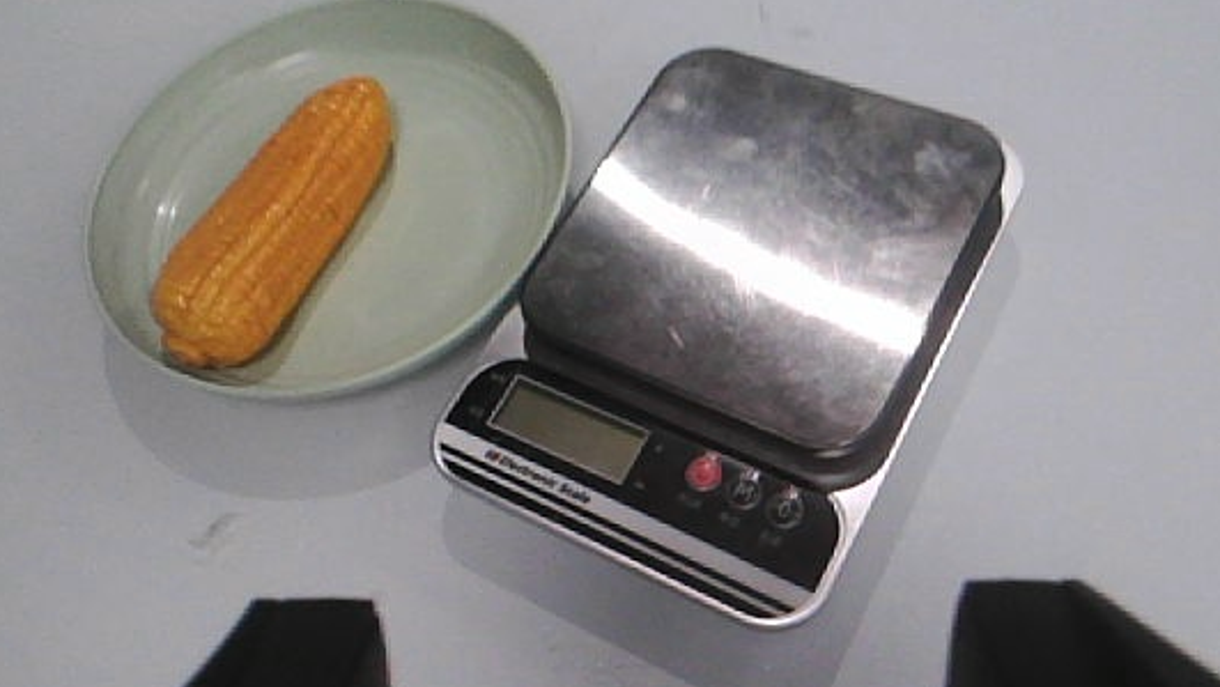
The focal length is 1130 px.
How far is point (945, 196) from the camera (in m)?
0.391
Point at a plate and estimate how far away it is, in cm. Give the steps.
Position in the image: (460, 212)
Edges: (123, 339), (538, 62)
Apparent span = √((538 - 123)² + (339 - 62)²) = 499 px
True span ≈ 19.5 cm
Distance = focal length × true span / apparent span = 1130 × 19.5 / 499 = 44.2 cm
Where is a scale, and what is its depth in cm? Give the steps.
Position in the image: (690, 400)
Edges: (559, 228), (917, 401)
Apparent span = √((917 - 559)² + (401 - 228)²) = 398 px
True span ≈ 13.9 cm
Distance = focal length × true span / apparent span = 1130 × 13.9 / 398 = 39.5 cm
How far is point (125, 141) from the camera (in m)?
0.473
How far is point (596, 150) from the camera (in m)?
0.474
